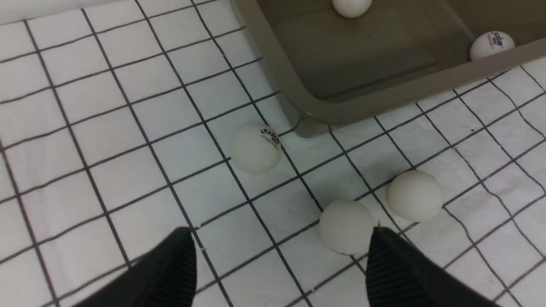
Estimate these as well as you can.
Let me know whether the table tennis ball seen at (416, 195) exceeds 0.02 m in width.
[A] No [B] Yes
[B] Yes
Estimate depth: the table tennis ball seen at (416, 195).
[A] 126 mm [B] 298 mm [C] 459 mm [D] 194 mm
[B] 298 mm
